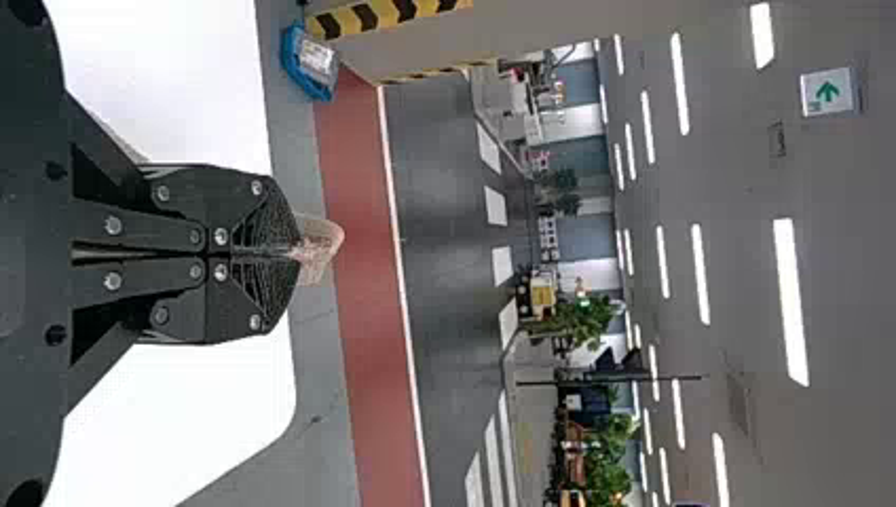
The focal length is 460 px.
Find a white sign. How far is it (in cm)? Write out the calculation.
Pixel: (825, 87)
Endpoints: (825, 70), (830, 112)
Size in the image = sqrt((830 - 825)^2 + (112 - 70)^2) = 42 px
Physical size: about 22.4 cm
Distance = focal length * physical size / size in the image = 460 * 22.4 / 42 = 245.3 cm
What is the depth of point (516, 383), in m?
6.414
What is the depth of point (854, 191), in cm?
256.2
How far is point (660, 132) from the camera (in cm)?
731.5
